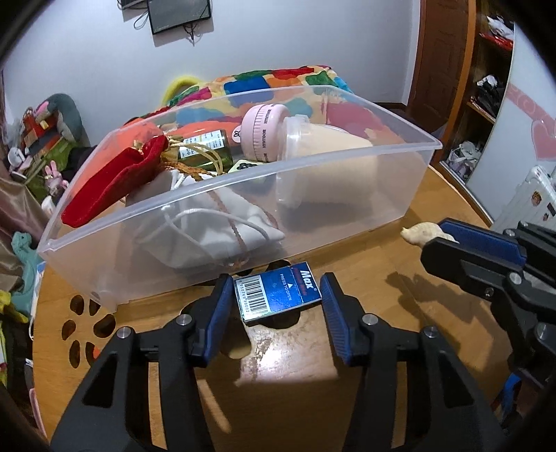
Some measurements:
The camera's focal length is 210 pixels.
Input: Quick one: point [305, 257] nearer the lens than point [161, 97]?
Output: yes
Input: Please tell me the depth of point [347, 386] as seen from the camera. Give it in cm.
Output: 8.4 cm
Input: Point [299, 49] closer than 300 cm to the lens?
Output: yes
